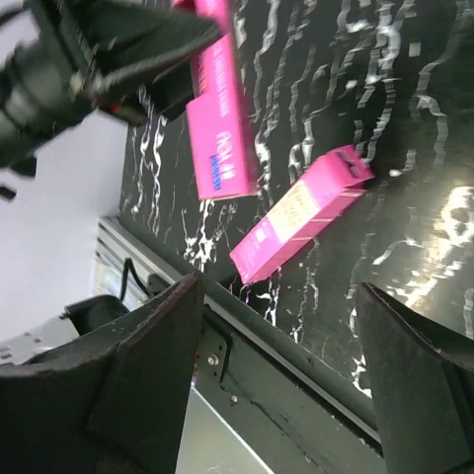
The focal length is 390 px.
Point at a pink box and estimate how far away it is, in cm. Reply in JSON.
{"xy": [331, 185], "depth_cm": 32.1}
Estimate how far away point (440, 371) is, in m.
0.071
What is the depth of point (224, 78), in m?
0.239
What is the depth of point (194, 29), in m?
0.235
